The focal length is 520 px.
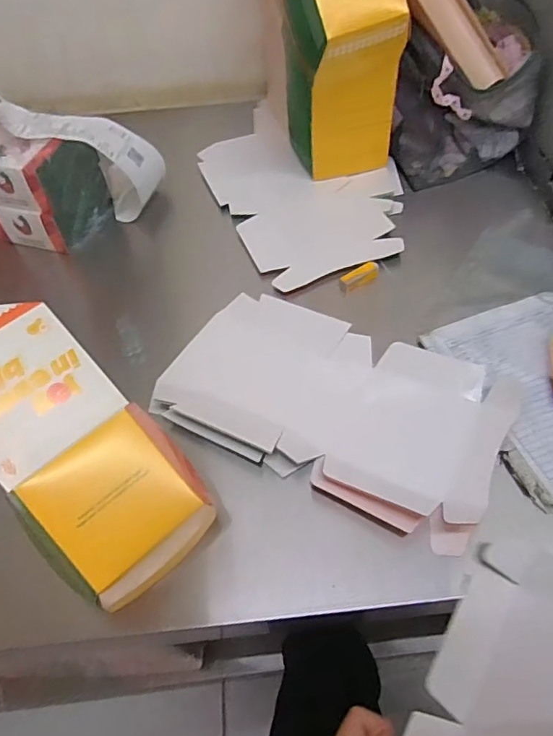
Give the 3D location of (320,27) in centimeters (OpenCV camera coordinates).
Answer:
(4.6, -34.3, 54.6)

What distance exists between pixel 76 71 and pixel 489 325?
724 millimetres

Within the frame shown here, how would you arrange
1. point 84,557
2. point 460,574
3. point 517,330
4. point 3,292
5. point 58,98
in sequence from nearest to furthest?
point 84,557, point 460,574, point 517,330, point 3,292, point 58,98

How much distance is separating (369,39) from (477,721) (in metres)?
0.629

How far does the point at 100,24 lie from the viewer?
78.6cm

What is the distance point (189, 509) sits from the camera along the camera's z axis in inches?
14.38

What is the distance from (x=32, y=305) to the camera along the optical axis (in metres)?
0.428

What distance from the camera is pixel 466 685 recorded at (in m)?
0.364

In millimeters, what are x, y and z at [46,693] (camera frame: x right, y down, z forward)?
(-412, 586, 921)

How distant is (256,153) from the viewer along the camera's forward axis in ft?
2.500

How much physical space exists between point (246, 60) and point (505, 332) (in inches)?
22.14

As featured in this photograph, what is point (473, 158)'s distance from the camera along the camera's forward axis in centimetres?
72.1

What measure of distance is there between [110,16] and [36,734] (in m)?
1.286

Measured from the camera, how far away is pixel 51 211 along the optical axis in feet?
2.064

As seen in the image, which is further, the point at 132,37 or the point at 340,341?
the point at 132,37

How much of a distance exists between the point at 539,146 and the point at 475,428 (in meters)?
0.464

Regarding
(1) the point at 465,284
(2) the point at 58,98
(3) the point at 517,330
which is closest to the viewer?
(3) the point at 517,330

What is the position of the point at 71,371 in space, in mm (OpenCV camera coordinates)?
(-161, 4, 419)

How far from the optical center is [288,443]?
487 millimetres

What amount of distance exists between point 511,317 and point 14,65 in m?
0.809

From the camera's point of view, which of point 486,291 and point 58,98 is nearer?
point 486,291

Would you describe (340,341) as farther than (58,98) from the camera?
No

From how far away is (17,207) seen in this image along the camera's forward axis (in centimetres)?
63.9
